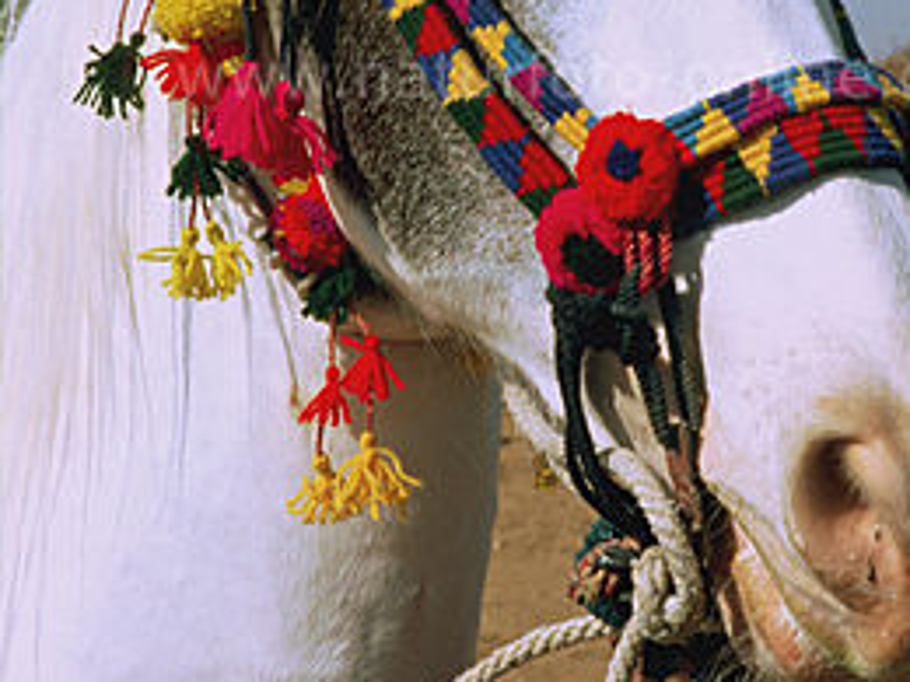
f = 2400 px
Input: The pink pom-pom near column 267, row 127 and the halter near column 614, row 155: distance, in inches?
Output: 8 in
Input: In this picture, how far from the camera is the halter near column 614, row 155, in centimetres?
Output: 102 cm
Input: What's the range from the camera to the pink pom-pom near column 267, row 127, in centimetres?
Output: 115 cm
